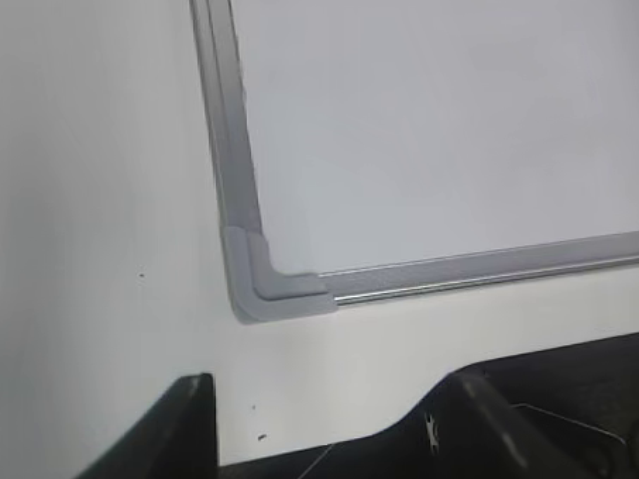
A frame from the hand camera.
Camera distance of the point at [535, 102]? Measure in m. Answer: 0.384
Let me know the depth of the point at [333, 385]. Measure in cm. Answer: 34.7
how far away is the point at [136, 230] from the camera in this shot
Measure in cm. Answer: 34.4
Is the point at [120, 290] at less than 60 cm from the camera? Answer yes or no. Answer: Yes
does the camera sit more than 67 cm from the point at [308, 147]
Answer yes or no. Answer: No
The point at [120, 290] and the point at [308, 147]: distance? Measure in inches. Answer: 4.7
